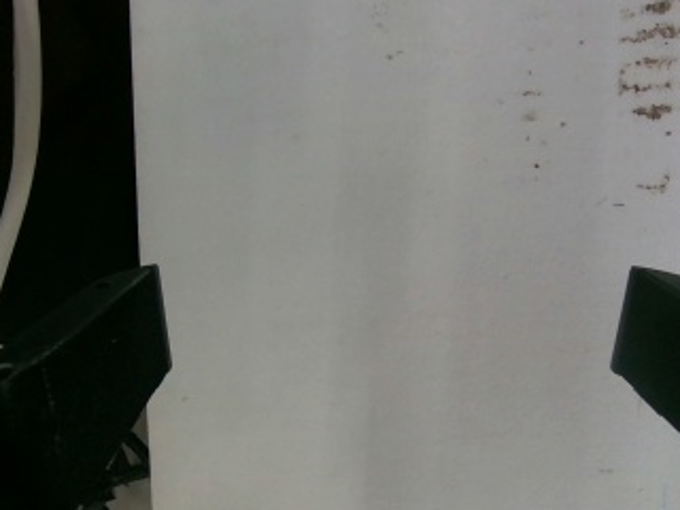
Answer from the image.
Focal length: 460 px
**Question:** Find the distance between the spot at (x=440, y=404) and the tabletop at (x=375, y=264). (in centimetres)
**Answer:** 7.3

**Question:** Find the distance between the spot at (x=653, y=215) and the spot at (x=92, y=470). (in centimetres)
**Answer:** 22.9

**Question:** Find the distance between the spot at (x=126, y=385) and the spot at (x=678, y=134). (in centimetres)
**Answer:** 23.5

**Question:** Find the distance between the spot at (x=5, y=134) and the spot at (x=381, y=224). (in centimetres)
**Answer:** 20.9

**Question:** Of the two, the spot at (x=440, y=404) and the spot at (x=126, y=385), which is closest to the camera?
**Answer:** spot at (x=126, y=385)

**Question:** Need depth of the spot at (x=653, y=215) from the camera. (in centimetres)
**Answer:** 20.4

